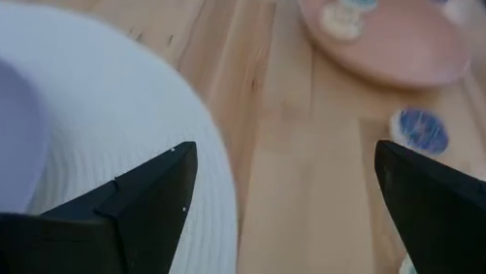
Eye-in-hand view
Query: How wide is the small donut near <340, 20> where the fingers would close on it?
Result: It's about 5 cm across.
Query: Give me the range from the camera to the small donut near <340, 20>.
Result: Roughly 33 cm.
